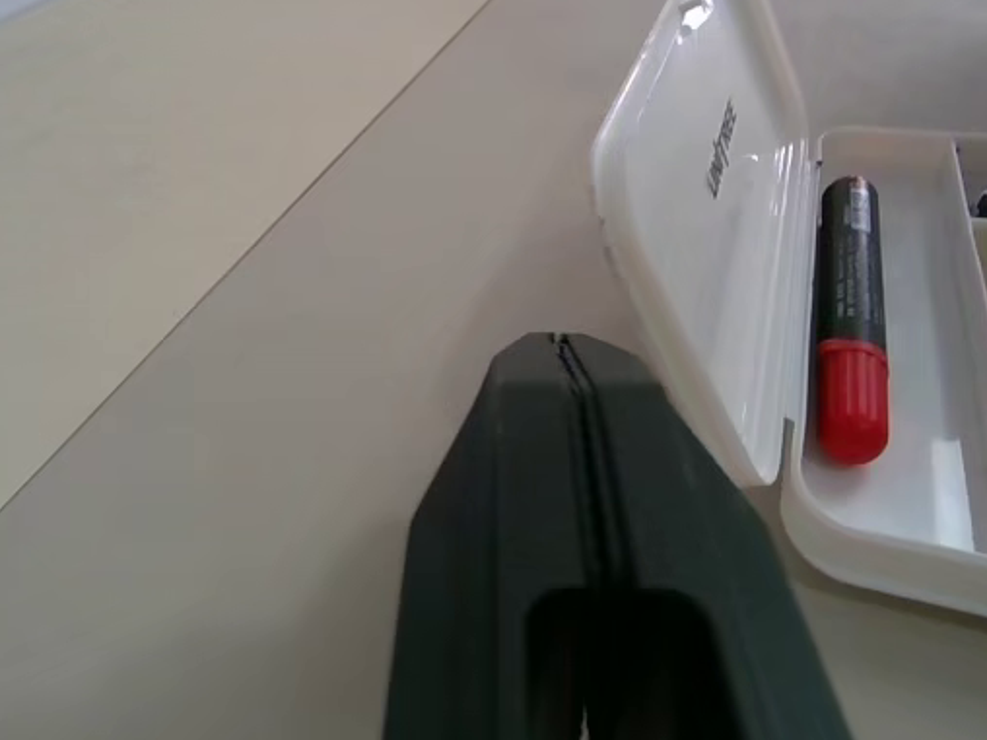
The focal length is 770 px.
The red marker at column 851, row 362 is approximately 0.7 in in width.
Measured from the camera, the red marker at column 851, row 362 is 7.6 in away.
